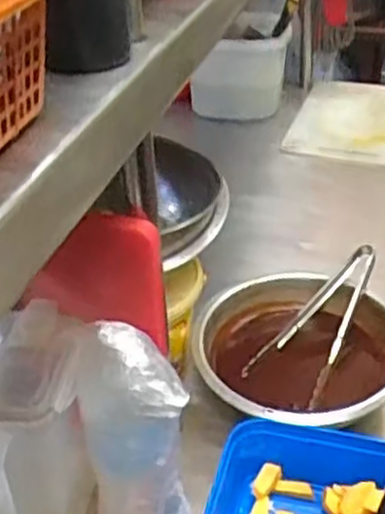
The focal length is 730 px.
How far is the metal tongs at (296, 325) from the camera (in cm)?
89.4
